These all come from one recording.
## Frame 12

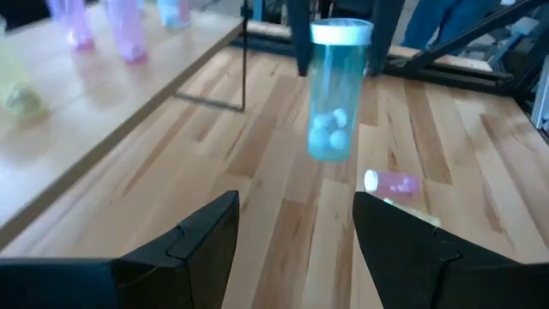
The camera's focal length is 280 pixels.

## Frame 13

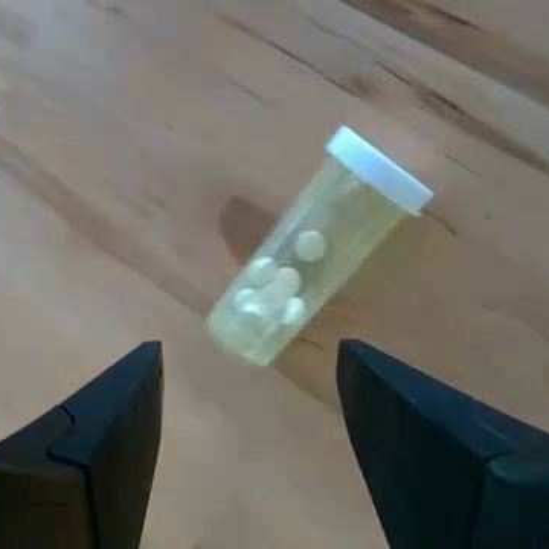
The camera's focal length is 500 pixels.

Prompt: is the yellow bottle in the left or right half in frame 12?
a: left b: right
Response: a

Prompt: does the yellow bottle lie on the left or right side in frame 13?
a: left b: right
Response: b

